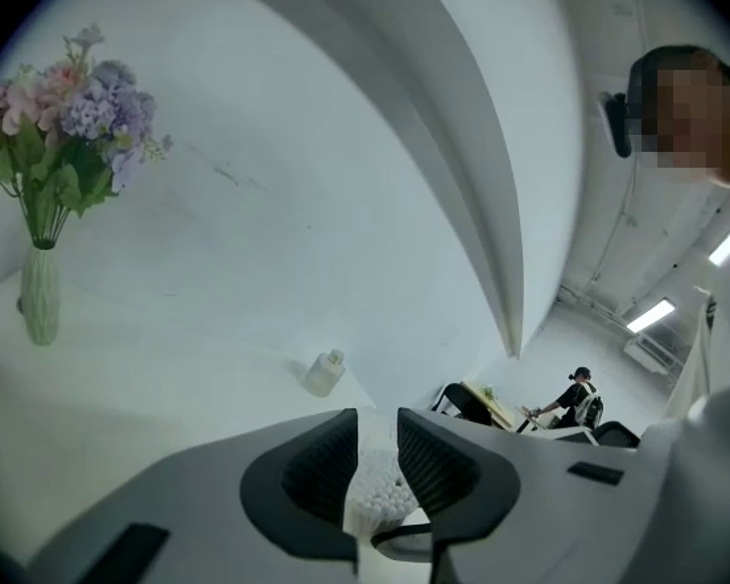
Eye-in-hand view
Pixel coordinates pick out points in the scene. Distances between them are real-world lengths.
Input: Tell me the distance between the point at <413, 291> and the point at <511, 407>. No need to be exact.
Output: approx. 404 cm
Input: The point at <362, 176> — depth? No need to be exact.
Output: approx. 40 cm
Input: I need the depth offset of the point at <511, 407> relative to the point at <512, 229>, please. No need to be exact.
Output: approx. 225 cm
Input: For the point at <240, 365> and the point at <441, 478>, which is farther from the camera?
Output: the point at <240, 365>
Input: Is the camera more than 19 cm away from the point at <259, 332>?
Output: yes
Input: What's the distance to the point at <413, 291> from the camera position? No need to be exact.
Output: approx. 66 cm
